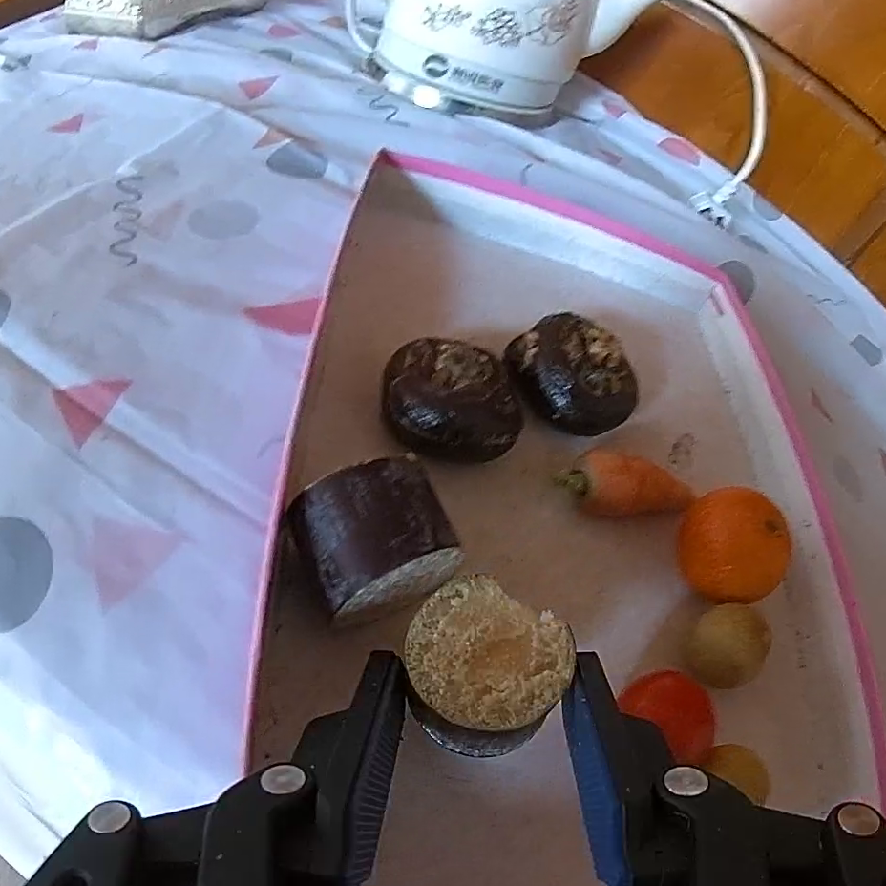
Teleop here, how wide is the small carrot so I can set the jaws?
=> It's about 1.9 cm across.
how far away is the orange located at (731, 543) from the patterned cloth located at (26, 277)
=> Straight line: 25.9 cm.
